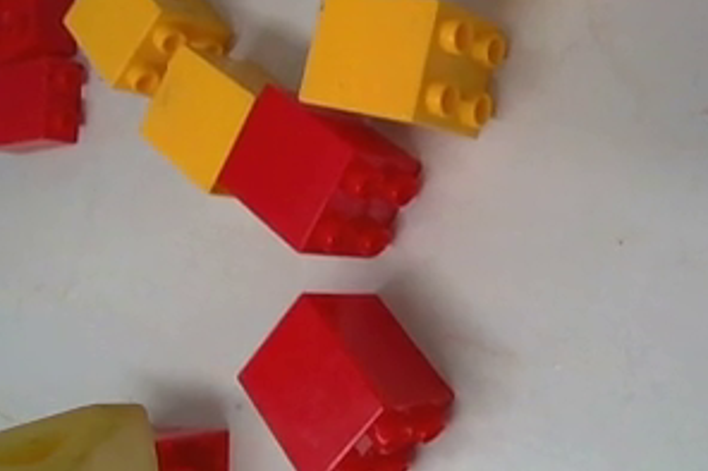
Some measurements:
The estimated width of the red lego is 4 centimeters.
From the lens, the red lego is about 23 centimeters away.
